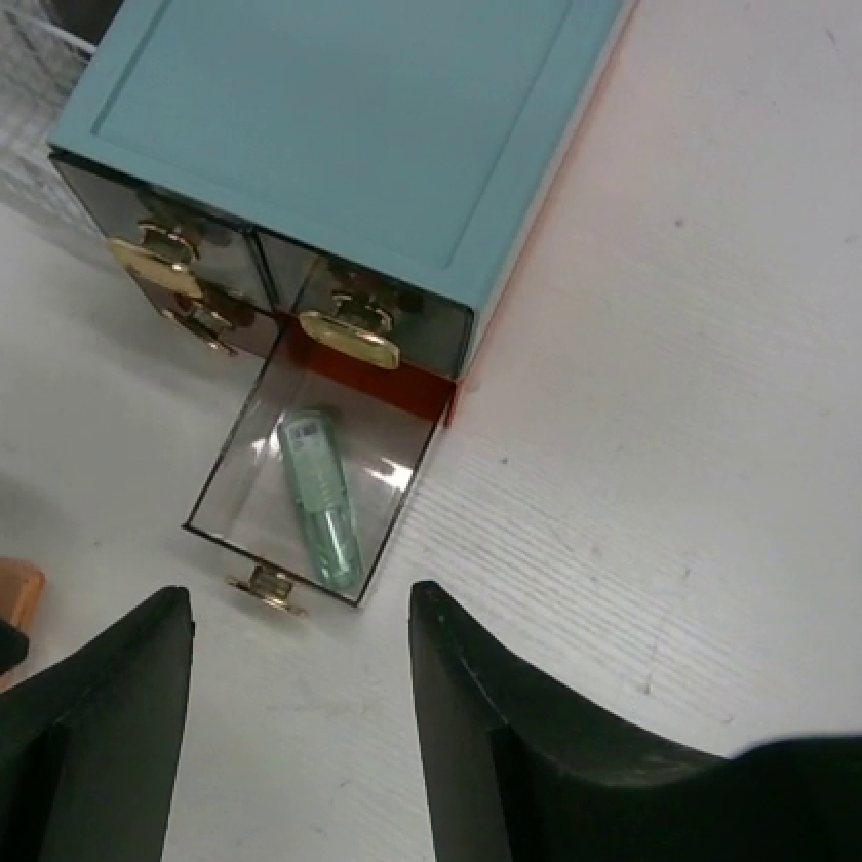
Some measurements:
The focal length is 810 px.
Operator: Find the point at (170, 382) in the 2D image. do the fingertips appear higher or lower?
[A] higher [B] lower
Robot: B
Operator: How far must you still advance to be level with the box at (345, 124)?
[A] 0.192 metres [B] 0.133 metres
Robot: A
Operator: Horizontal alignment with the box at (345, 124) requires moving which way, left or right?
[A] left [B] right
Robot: B
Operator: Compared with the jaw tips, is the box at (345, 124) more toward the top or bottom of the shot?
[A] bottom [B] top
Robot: B
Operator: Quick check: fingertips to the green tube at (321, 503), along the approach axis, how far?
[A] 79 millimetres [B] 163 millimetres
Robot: B
